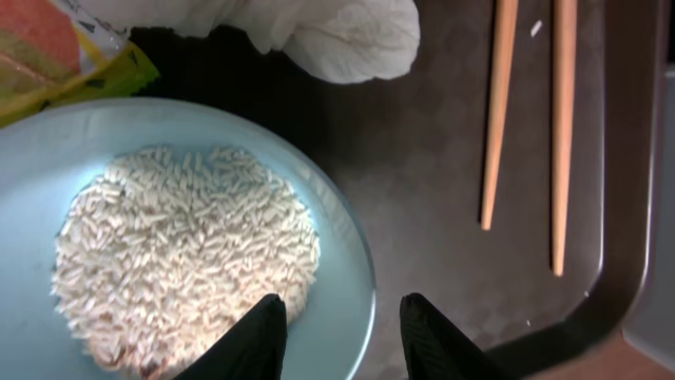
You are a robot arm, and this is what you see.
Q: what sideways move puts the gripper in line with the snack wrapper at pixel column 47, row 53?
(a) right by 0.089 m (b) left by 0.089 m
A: b
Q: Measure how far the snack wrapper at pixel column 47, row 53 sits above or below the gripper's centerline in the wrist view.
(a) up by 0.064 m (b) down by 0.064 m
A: a
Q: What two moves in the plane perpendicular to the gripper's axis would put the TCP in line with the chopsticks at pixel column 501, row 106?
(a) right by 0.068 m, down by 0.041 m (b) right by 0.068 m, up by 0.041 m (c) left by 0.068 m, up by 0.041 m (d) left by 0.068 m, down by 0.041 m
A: b
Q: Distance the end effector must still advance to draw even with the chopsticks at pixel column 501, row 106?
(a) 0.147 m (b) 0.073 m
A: b
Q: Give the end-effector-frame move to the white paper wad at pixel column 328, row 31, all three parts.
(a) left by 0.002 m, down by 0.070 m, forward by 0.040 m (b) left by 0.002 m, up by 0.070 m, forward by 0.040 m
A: b
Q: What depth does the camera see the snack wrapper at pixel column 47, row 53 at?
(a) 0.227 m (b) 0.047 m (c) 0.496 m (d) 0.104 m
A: d
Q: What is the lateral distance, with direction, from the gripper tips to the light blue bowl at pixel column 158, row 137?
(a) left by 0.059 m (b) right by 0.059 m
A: a
